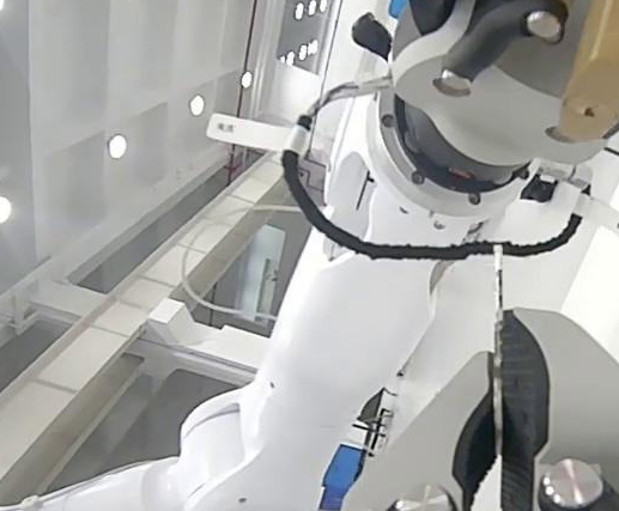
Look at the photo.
### Looking at this photo, what's the depth of the point at [132, 251]? (in feet) Format: JSON
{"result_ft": 18.8}

### Looking at this photo, what's the depth of the point at [165, 294]? (in feet) Format: JSON
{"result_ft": 17.0}

### Looking at this photo, what's the depth of the point at [240, 32]? (in feet) Format: JSON
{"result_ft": 21.7}

### Looking at this photo, what's the depth of the point at [475, 150]? (in feet) Format: JSON
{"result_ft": 0.7}

### Looking at this photo, what's the depth of the point at [168, 36]? (in feet) Format: JSON
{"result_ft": 18.7}

### Looking at this photo, what's the depth of the point at [428, 486]? (in feet) Format: JSON
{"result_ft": 0.3}

### The point at [168, 36] from the point at [132, 251], distance? (in feet) Format: JSON
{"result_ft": 6.2}

### how far away is the point at [431, 60] from the point at [165, 294]
(in feet) Format: JSON
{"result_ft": 17.0}

